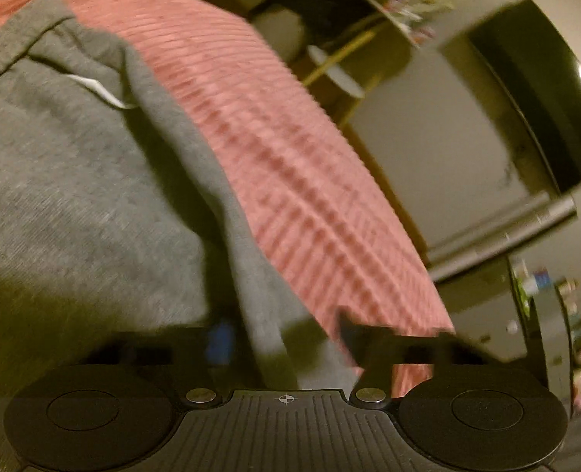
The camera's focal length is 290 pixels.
Of the point at column 234, row 24 and the pink ribbed blanket located at column 304, row 161, the one sitting further away is the point at column 234, row 24.
Of the point at column 359, row 266 and the point at column 443, row 152, the camera is closer to the point at column 359, row 266.
Seen from the camera, the point at column 485, row 303 lies at a depth of 109 centimetres.
The vector from the point at column 460, row 62 to the pink ribbed blanket located at column 304, row 161 has a length of 152 centimetres.
In this image, the depth of the point at column 488, row 152 is roughly 124 centimetres.
The point at column 460, row 62 sits 113 centimetres from the camera.
The z-distance from the camera to the point at column 323, row 233 is 23 centimetres.
